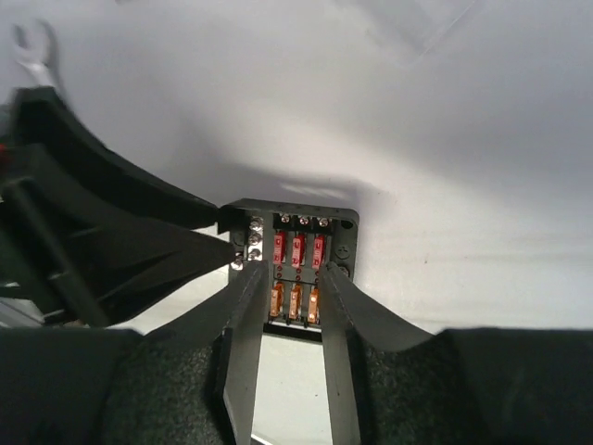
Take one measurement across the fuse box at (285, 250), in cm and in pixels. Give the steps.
Actual size ≈ 8.8 cm
Edges: (277, 334), (290, 204)
Size in the image = sqrt((290 - 277)^2 + (334 - 204)^2) = 131 px
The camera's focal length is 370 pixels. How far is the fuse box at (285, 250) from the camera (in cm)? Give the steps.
Distance from the camera = focal length * actual size / size in the image = 370 * 8.8 / 131 = 24.9 cm
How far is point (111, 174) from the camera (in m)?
0.20
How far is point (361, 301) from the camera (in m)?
0.10
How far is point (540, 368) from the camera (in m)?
0.03
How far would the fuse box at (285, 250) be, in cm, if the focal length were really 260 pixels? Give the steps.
Distance from the camera = focal length * actual size / size in the image = 260 * 8.8 / 131 = 17.5 cm
